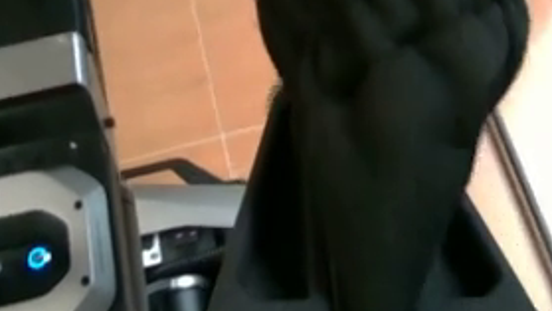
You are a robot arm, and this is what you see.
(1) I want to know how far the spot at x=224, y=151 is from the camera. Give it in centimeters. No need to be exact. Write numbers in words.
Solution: One hundred thirty-eight centimetres.
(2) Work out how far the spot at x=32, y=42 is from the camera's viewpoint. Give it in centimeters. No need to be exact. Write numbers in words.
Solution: Fifty-four centimetres.
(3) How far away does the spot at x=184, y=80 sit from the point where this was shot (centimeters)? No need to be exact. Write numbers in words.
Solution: One hundred forty-five centimetres.
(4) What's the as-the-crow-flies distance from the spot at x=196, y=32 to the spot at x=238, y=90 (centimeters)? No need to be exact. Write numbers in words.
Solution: Eighteen centimetres.
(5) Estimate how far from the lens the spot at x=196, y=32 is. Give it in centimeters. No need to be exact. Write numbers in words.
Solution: One hundred forty-eight centimetres.
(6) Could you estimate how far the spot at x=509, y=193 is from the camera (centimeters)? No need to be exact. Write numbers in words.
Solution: One hundred twenty-nine centimetres.
